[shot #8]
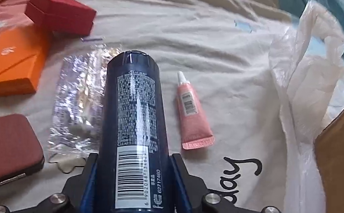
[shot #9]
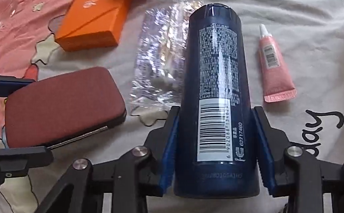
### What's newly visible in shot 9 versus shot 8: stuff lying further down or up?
Down.

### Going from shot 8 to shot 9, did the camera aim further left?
Yes.

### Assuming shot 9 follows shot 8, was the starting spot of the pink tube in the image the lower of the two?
Yes.

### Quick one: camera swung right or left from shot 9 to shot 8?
Right.

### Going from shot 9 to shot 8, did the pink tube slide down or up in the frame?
Down.

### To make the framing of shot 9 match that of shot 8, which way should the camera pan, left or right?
Right.

